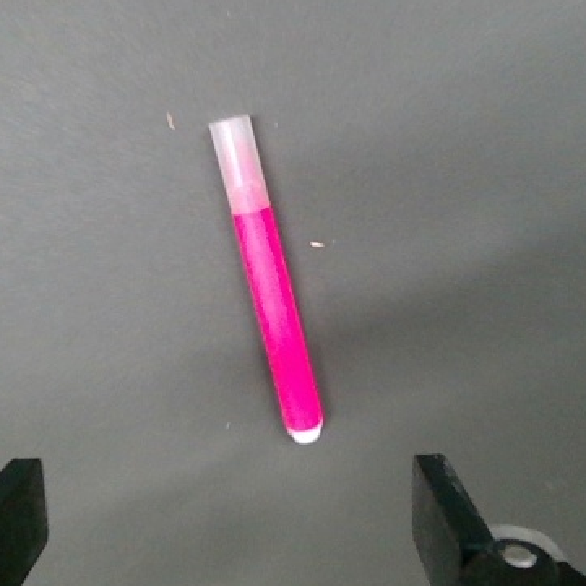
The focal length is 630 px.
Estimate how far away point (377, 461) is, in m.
0.279
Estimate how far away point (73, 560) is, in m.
0.283
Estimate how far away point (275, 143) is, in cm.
25.1
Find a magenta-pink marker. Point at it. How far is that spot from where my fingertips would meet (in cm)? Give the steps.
Where the fingertips would meet: pixel (231, 498), depth ≈ 16.4 cm
Magenta-pink marker: pixel (231, 135), depth ≈ 24.3 cm
Ahead = object depth − fingertip depth = 24.3 − 16.4 = 7.9 cm
Right of the fingertips ≈ -0.5 cm
Down from the fingertips ≈ -11.0 cm
Straight-line distance = √(ahead² + right² + down²) = √(7.9² + (-0.5)² + (-11.0)²) = 13.6 cm
